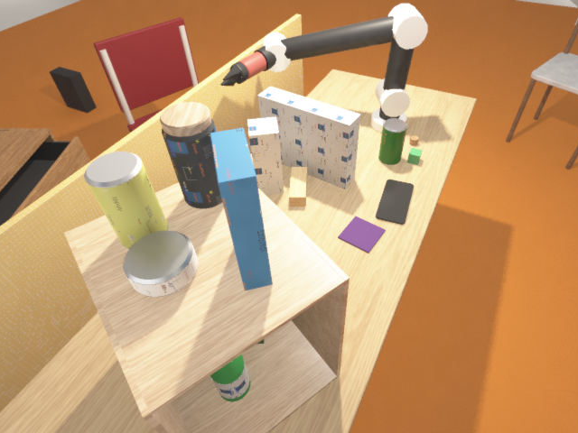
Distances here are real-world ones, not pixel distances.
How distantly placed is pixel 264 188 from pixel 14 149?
3.399ft

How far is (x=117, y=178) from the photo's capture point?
45.7cm

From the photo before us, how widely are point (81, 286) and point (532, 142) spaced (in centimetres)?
262.3

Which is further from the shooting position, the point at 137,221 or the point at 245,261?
the point at 137,221

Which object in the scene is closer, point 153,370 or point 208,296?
point 153,370

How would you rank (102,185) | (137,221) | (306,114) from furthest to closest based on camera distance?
(306,114), (137,221), (102,185)

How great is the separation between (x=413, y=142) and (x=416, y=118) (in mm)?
161

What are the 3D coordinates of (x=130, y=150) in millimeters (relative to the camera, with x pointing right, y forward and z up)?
(-386, 968, 162)

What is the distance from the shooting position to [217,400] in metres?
0.693

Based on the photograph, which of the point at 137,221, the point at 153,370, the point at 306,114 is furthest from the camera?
the point at 306,114

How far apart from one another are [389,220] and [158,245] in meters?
0.629

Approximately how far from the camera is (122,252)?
1.771 feet

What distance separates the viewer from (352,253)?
2.980 ft

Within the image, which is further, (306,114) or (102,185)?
(306,114)

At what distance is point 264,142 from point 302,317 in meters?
0.438

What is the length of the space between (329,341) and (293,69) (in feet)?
4.021

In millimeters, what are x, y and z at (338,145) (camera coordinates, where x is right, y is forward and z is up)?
(126, 977, 180)

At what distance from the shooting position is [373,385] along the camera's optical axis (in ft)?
4.764

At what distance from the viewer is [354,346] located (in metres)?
0.750

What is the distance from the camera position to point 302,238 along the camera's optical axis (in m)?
0.538

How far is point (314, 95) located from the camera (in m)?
1.428

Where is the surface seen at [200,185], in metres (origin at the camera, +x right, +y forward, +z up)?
(-0.123, 0.548, 0.044)

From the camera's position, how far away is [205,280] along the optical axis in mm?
498
